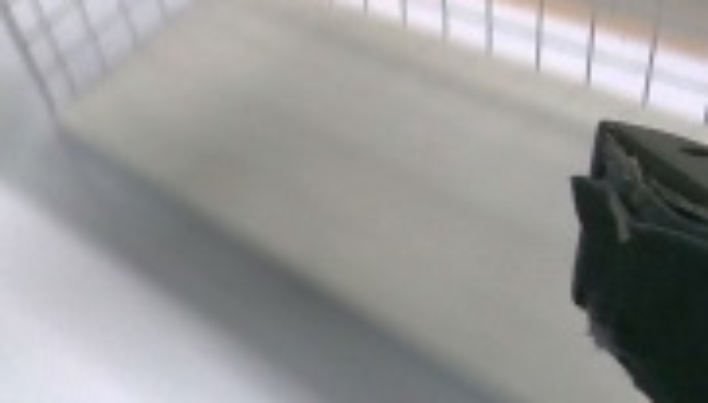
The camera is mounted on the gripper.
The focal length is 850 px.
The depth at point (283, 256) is 374 mm.
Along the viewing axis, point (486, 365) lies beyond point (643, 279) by 239 mm.
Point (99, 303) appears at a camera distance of 381 mm.
